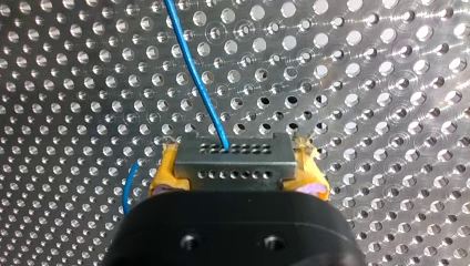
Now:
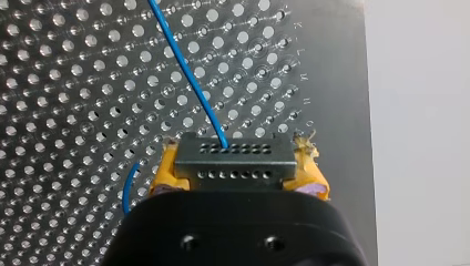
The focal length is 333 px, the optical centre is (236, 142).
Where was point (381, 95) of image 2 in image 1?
out of view
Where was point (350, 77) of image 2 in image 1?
out of view
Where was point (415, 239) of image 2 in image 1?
out of view
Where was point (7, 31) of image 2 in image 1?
out of view
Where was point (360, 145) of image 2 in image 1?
out of view
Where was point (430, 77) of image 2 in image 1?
out of view
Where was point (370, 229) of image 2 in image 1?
out of view
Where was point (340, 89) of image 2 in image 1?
out of view
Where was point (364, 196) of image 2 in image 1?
out of view
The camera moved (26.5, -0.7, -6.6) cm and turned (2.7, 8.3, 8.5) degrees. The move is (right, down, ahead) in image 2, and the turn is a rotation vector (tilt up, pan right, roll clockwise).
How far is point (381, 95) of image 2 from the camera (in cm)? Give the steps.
In image 1: out of view, so can't triangulate
Depth by eye ≈ 31.1 cm
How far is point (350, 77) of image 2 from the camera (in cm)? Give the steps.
In image 1: out of view, so can't triangulate
Depth by eye ≈ 29.5 cm
